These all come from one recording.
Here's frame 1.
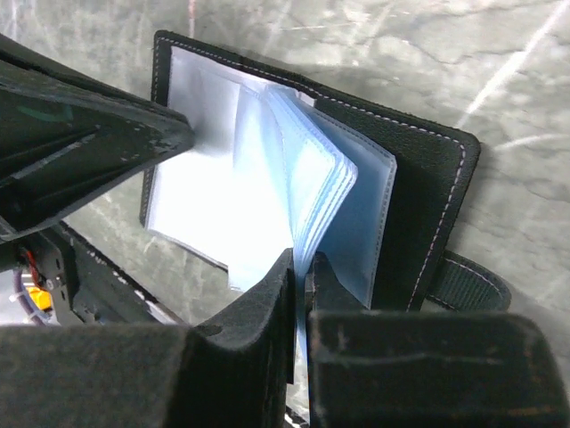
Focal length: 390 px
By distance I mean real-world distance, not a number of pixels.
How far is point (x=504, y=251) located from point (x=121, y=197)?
230 mm

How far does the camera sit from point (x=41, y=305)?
431 mm

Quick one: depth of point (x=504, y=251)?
117 mm

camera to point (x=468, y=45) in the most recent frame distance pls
107 mm

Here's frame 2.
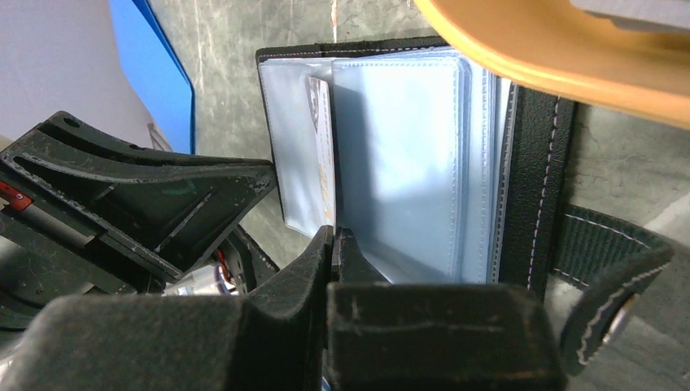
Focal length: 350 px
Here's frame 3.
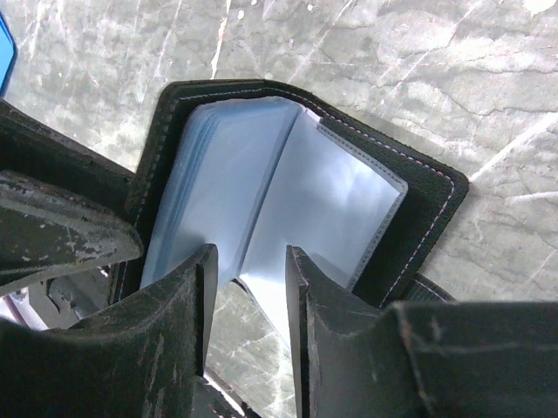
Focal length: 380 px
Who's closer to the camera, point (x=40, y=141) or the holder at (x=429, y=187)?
Point (x=40, y=141)

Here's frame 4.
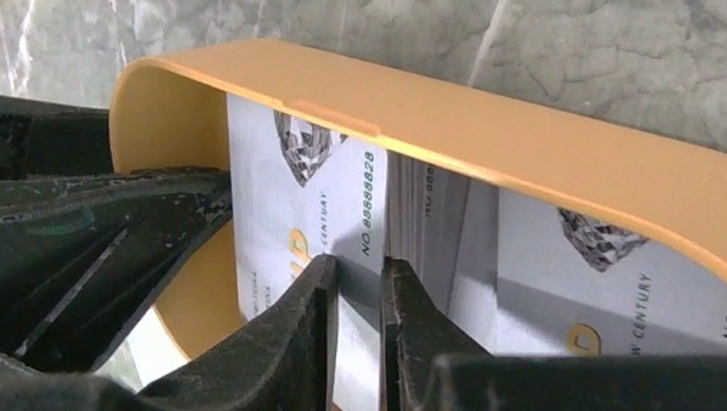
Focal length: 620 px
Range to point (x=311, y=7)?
171 mm

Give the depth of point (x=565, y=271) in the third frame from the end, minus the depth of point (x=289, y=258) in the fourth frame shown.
-73 mm

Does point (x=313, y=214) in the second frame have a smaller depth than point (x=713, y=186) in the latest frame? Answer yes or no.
No

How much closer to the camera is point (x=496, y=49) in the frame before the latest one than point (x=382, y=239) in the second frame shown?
36 mm

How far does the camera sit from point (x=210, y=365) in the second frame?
30 mm

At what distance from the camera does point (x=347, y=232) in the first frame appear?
134 mm

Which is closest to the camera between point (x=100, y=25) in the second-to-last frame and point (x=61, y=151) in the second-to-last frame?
Point (x=61, y=151) in the second-to-last frame

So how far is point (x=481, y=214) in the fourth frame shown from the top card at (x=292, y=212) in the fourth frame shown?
49 mm

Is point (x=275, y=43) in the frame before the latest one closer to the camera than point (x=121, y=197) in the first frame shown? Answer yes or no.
Yes

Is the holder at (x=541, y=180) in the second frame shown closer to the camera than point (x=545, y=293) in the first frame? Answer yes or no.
Yes

